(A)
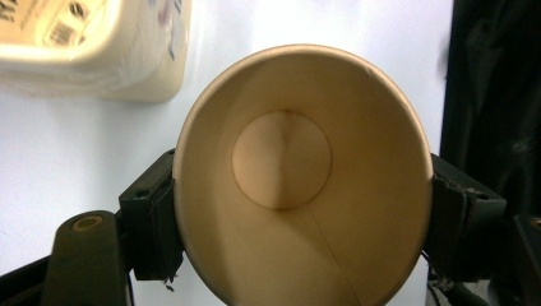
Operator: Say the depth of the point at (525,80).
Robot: About 294 millimetres.
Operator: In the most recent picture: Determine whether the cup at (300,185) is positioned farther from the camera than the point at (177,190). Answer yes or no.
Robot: Yes.
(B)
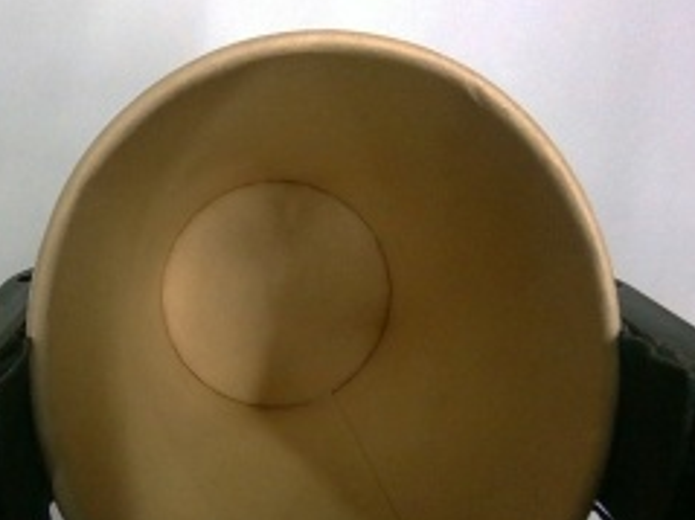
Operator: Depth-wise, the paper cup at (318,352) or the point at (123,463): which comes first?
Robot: The point at (123,463).
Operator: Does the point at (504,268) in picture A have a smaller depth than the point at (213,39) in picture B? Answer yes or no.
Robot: Yes.
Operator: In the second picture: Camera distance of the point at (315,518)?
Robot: About 99 millimetres.
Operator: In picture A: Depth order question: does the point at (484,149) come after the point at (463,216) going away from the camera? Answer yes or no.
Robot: Yes.
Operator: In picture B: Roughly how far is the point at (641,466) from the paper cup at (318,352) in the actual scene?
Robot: About 85 millimetres.
